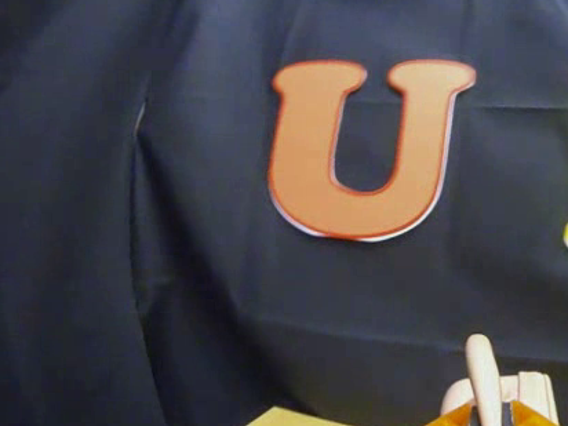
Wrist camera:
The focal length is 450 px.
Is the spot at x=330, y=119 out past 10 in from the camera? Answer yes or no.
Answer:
yes
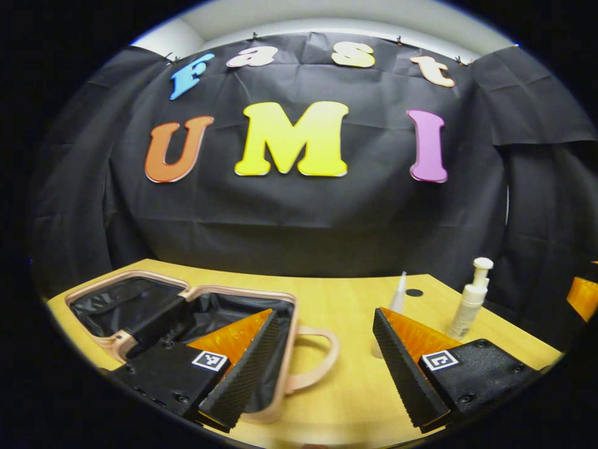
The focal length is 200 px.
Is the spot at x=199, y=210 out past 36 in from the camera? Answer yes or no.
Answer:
no
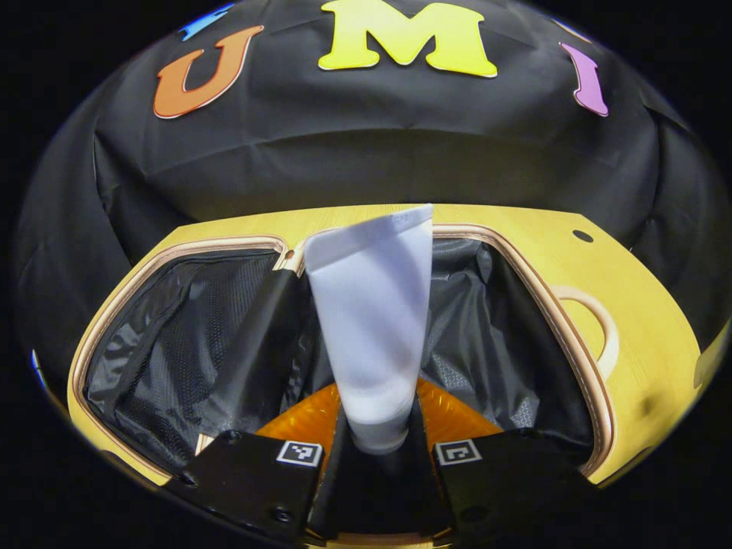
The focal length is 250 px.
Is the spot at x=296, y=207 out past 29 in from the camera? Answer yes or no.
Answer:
no
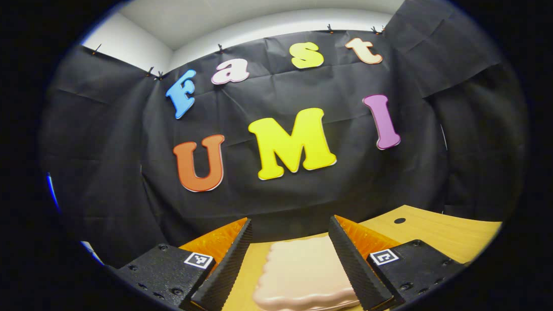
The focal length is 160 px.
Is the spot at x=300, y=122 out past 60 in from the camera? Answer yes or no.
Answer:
no
